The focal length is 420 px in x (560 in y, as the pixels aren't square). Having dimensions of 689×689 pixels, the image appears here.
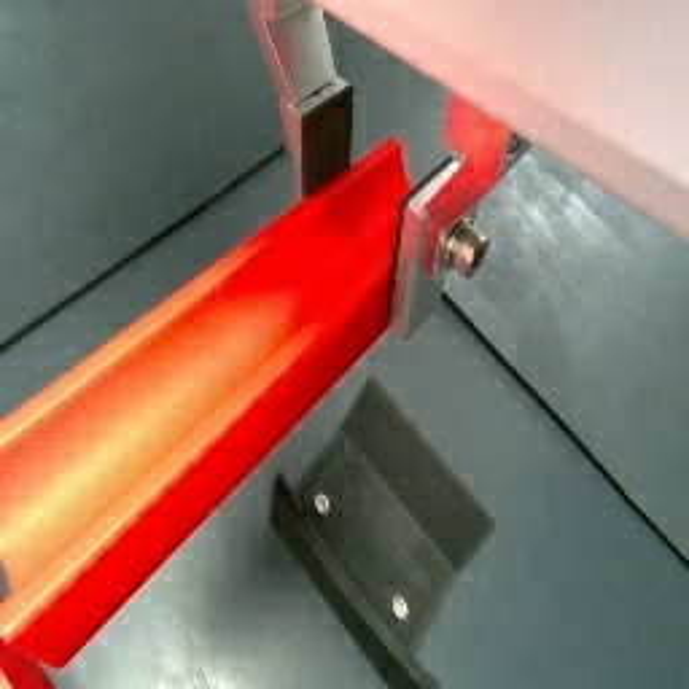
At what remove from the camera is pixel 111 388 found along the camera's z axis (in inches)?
4.23

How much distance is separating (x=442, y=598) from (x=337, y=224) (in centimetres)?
23.7

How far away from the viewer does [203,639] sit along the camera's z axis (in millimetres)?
270

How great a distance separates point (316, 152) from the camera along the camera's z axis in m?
0.146

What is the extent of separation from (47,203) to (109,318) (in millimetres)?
78

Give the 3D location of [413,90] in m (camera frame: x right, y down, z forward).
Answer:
(0.074, -0.186, 0.404)

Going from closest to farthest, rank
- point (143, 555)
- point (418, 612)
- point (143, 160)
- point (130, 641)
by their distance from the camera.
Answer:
point (143, 555)
point (130, 641)
point (418, 612)
point (143, 160)

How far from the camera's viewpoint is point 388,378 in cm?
36.8

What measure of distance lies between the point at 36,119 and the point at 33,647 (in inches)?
12.53

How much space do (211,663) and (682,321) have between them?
40.4 centimetres

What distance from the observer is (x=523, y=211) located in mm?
376

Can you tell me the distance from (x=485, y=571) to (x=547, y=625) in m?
0.052

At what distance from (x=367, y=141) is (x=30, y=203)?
0.958ft

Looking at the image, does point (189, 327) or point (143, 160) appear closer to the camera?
point (189, 327)

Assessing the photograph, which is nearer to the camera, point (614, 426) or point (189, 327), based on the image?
point (189, 327)

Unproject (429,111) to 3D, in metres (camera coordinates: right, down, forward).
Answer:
(0.089, -0.169, 0.400)

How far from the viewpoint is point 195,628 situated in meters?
0.272

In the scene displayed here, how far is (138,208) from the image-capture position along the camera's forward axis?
35.9 cm

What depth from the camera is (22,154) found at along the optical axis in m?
0.304

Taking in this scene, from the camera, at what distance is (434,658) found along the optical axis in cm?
28.9

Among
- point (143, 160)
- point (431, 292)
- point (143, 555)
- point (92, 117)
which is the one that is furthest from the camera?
point (143, 160)

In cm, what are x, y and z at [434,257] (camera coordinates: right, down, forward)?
(2.9, -2.0, 12.3)
